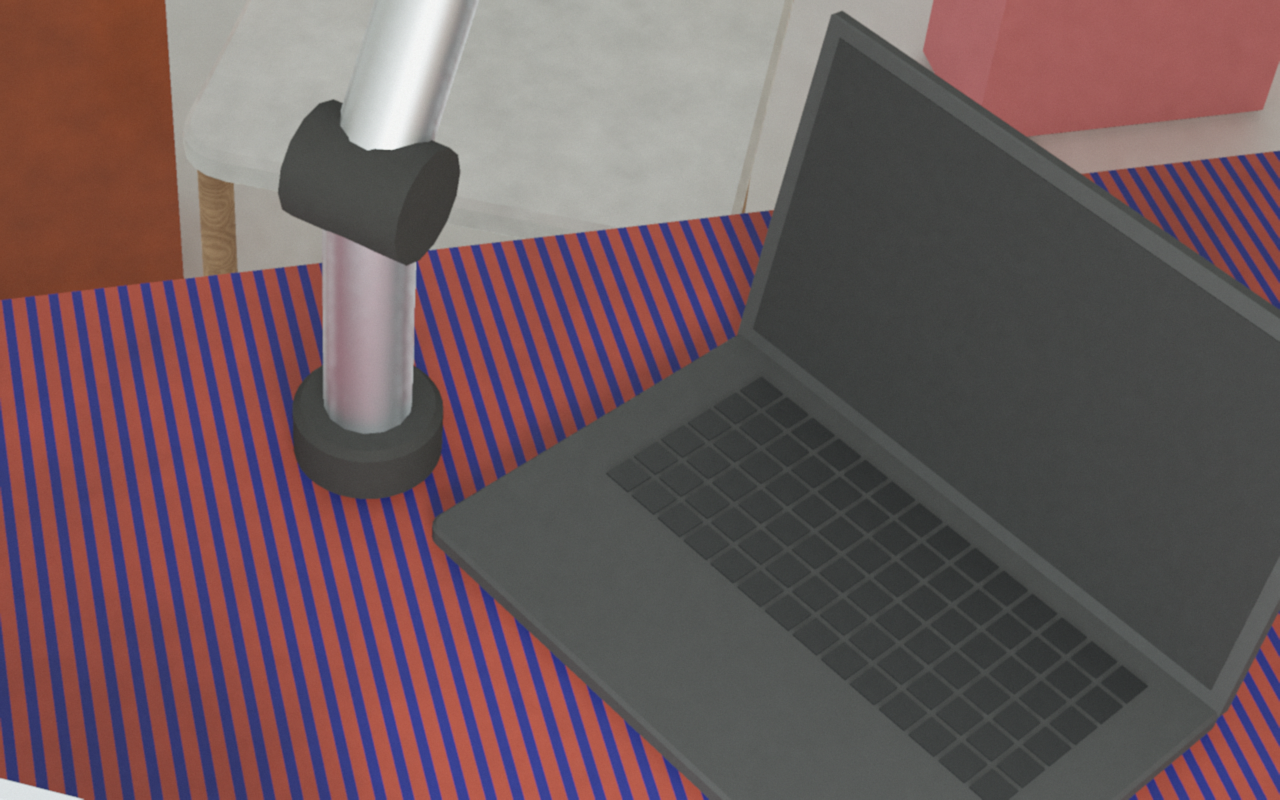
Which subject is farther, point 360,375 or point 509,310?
point 509,310

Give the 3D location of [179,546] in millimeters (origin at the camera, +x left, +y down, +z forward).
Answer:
(224, 71, 1187)

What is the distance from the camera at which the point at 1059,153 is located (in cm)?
269.3

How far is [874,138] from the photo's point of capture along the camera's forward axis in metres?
1.191

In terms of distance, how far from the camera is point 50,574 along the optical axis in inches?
45.99

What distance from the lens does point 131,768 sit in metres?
1.095

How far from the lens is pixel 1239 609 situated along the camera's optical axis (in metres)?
1.124

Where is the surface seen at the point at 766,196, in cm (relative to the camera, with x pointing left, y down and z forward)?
(-13.5, -21.7, 260.0)

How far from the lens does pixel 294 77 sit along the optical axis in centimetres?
194.5

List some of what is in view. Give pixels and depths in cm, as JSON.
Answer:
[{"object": "laptop", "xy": [920, 482], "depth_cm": 124.3}]

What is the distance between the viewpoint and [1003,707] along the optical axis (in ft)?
3.760

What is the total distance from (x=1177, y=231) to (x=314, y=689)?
59.1 centimetres

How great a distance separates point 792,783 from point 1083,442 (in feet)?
0.708

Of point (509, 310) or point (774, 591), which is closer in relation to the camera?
point (774, 591)

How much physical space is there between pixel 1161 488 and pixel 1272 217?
35.8 centimetres

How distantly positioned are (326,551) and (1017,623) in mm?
339

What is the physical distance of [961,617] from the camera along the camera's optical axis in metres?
1.181

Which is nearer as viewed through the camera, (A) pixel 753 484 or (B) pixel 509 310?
(A) pixel 753 484
